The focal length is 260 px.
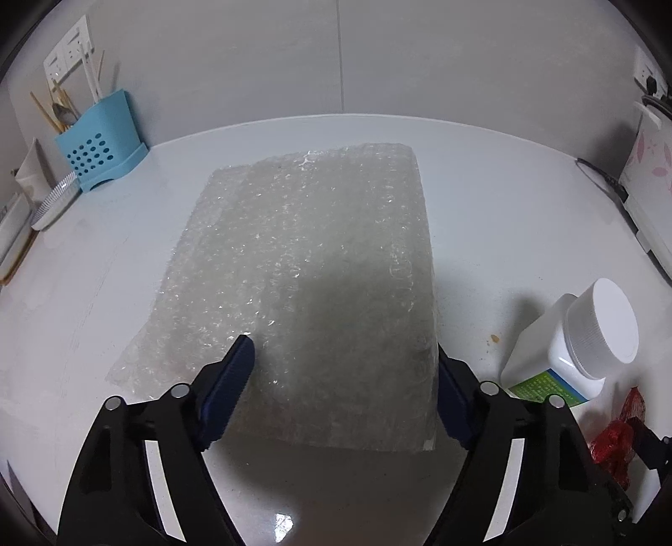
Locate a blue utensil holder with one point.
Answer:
(101, 147)

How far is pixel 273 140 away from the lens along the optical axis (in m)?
0.26

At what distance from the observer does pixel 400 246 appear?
0.16m

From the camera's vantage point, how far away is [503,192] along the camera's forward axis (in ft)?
0.63

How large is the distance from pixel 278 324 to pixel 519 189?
9.76 inches

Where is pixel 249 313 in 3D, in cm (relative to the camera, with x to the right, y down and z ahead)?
(-4.6, 2.0, 13.7)

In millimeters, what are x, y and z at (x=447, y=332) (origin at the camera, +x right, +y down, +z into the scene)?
(60, 30, 124)

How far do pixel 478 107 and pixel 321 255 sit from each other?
31.2 cm

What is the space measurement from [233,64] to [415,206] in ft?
0.95

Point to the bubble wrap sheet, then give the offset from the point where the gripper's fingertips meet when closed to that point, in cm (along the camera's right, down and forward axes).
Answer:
(303,269), offset (-1.8, -3.9, 2.1)

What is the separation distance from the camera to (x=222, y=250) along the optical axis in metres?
0.17

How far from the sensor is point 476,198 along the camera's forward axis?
7.29 inches

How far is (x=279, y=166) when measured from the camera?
0.729ft

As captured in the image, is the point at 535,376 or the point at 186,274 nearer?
the point at 535,376

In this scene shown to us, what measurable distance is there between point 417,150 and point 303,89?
0.17 meters

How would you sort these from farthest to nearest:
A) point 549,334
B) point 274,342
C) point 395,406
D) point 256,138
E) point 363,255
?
point 256,138, point 363,255, point 274,342, point 395,406, point 549,334

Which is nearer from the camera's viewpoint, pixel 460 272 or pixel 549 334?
pixel 549 334

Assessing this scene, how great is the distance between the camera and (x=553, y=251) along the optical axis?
0.494 feet

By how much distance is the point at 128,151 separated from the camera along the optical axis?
0.27 metres
